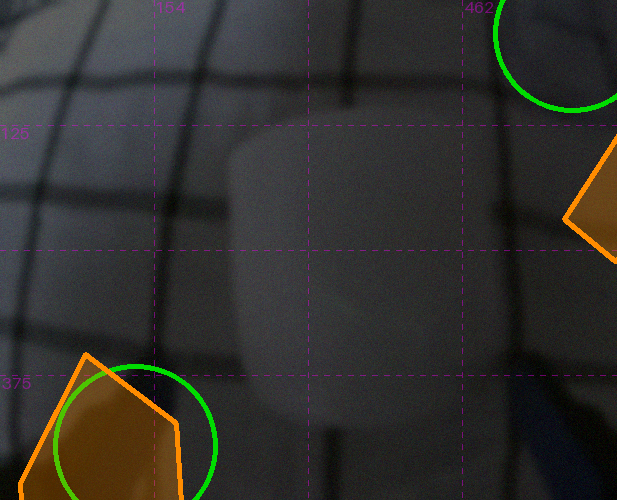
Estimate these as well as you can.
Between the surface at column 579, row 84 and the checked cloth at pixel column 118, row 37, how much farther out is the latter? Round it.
Something like 4 centimeters.

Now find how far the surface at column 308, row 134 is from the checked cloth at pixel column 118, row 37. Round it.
Roughly 14 centimeters in a straight line.

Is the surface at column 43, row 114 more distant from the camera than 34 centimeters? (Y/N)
N

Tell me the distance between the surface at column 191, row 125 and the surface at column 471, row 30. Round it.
Around 12 centimeters, point to point.

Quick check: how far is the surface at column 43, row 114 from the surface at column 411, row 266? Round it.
Around 17 centimeters, point to point.

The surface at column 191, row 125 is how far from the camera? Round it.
17 centimeters or so.

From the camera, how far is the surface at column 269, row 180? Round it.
10 centimeters.

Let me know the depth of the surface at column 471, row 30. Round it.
I'd say 17 centimeters.

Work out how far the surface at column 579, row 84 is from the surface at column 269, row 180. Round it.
My estimate is 12 centimeters.

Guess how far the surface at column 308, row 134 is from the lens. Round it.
That's 10 centimeters.

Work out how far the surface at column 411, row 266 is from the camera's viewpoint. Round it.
Roughly 9 centimeters.

